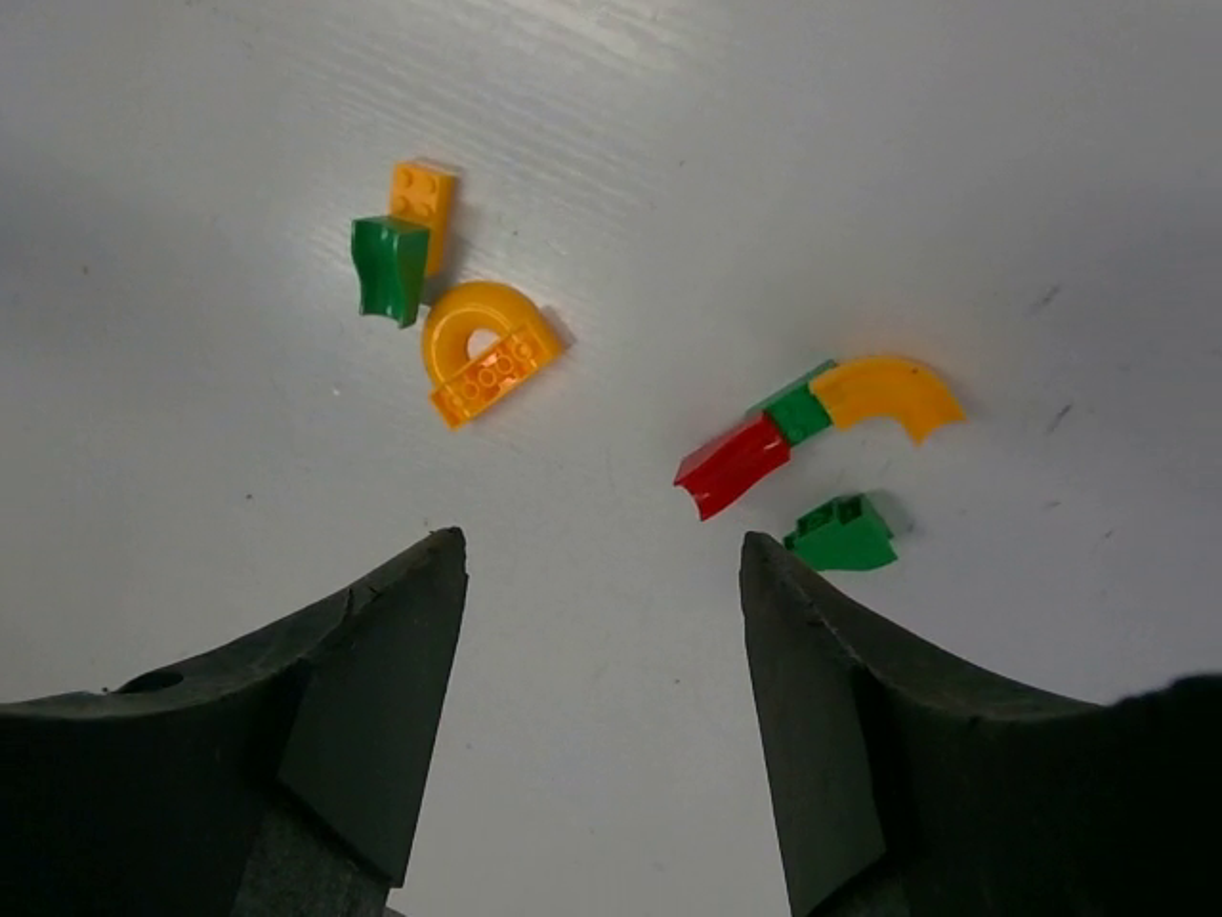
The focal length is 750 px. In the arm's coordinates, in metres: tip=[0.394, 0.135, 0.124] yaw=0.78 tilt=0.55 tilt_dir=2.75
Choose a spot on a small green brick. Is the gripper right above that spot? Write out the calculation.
Small green brick: pixel (388, 247)
Spot straight below the gripper: (688, 397)
Gap right in the image ~ -0.087 m
Gap up in the image ~ 0.048 m
Image right, in the arm's axes = (cos(yaw), sin(yaw)) = (cos(0.78), sin(0.78)) = (0.711, 0.703)
Image up, in the arm's axes = (-sin(yaw), cos(yaw)) = (-0.703, 0.711)
Move = gap right * image right + gap up * image up = -0.087 * (0.711, 0.703) + 0.048 * (-0.703, 0.711) = (-0.096, -0.027) m
New position = tip + move = (0.394, 0.135) + (-0.096, -0.027) = (0.298, 0.108) m
Distance to move = sqrt((-0.096)**2 + (-0.027)**2) = 0.100 m
Lined up (within 0.02 m)? 0.100 >= 0.02, so no
